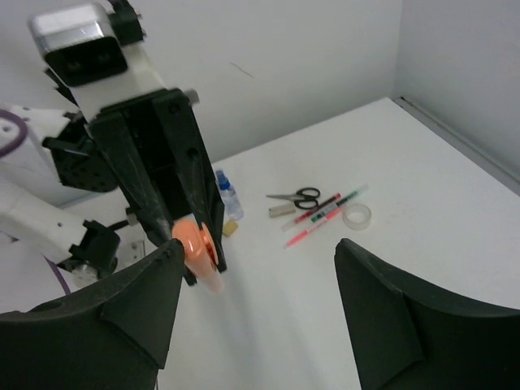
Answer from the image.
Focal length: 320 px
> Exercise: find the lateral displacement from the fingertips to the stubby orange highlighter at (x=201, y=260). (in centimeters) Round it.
Left 3 centimeters.
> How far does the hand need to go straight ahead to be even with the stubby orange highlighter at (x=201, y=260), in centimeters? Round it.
1 centimeter.
